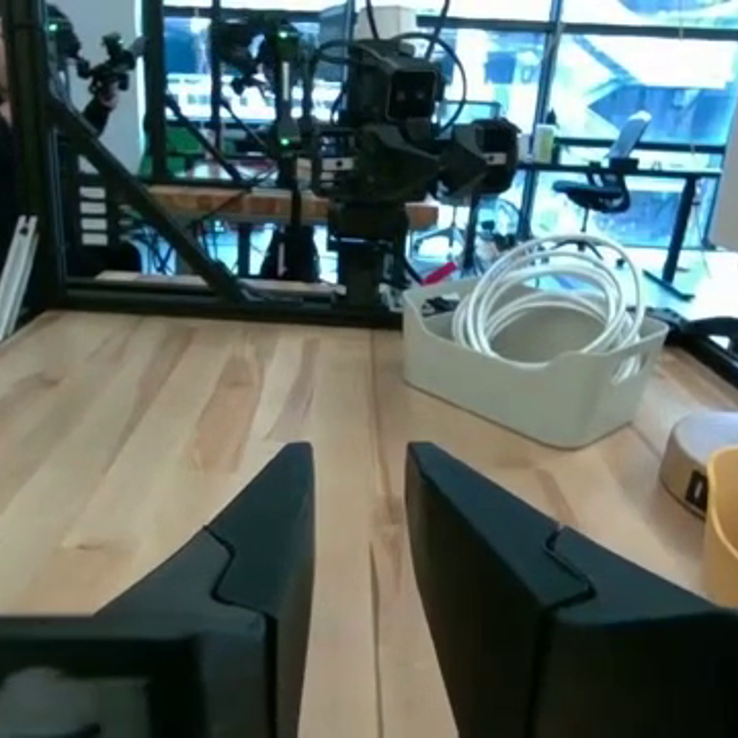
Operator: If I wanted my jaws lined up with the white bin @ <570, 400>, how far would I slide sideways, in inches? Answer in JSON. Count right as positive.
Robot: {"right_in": 7.1}
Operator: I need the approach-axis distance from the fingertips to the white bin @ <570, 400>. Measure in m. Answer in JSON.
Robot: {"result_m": 0.352}
